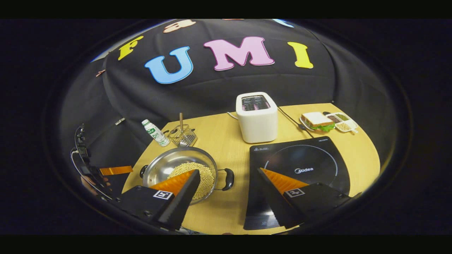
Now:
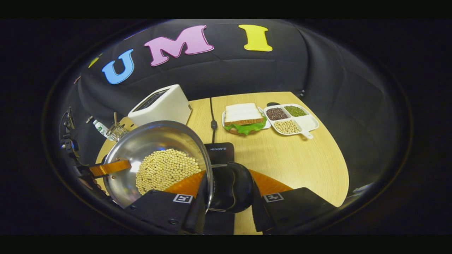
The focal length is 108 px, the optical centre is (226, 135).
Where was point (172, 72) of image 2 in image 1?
[237, 80]
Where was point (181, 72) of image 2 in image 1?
[246, 82]
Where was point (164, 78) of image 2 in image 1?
[228, 85]
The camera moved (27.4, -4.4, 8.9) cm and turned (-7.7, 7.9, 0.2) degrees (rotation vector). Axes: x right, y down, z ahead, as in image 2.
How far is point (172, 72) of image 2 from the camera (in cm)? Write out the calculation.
Match in image 1: (237, 80)
Lens distortion: too large to triangulate
Depth: about 38.3 cm
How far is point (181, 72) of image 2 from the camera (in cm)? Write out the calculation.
Match in image 1: (246, 82)
Lens distortion: too large to triangulate
Depth: about 39.9 cm
